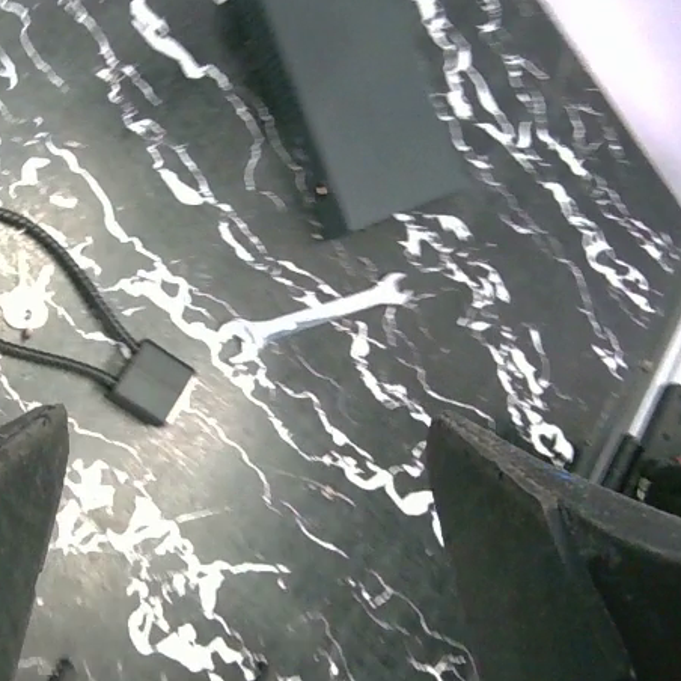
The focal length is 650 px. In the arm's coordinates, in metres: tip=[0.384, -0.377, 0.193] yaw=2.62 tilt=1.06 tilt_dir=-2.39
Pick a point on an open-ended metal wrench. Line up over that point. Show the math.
Open-ended metal wrench: at (255, 333)
Spot straight below the gripper: (65, 417)
Error right in the image ≈ 0.102 m
Error up in the image ≈ 0.046 m
Image right, in the arm's axes = (cos(yaw), sin(yaw)) = (cos(2.62), sin(2.62)) = (-0.867, 0.498)
Image up, in the arm's axes = (-sin(yaw), cos(yaw)) = (-0.498, -0.867)
Move = error right × image right + error up × image up = 0.102 × (-0.867, 0.498) + 0.046 × (-0.498, -0.867) = (-0.111, 0.011) m
New position = tip + move = (0.384, -0.377) + (-0.111, 0.011) = (0.273, -0.366) m
Distance to move = √((-0.111)² + 0.011²) = 0.112 m
Lined up to begin with (within 0.02 m)? 0.112 ≥ 0.02, so no
